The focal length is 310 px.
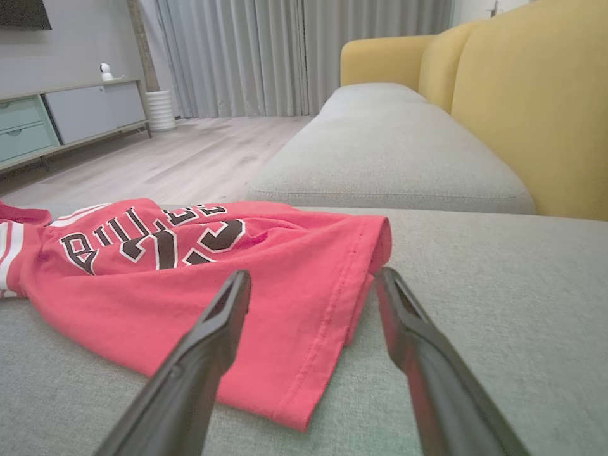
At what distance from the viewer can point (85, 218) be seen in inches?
12.52

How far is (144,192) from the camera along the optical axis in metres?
1.652

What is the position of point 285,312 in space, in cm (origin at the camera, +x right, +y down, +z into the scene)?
(-1.2, 5.5, 20.1)

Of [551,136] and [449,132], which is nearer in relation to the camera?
[551,136]

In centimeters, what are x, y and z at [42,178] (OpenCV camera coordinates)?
(-170.0, -32.4, 203.3)

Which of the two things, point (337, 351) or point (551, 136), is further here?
point (551, 136)

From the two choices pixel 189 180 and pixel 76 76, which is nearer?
pixel 189 180

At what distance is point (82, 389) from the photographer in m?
0.182

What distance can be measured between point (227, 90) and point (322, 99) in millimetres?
1124

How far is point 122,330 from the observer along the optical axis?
0.671 ft

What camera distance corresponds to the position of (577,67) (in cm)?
51.1

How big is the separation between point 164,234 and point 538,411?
28.7cm

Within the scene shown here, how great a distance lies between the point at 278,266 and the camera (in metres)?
0.221

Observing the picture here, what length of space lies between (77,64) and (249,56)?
165.4cm

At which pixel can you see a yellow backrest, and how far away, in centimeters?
(586, 107), 48.0 centimeters

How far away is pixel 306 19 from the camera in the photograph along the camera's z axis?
128.14 inches

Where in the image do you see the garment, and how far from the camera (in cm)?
(169, 291), 22.0 cm

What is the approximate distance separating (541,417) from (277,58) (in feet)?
12.592

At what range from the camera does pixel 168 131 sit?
10.576ft
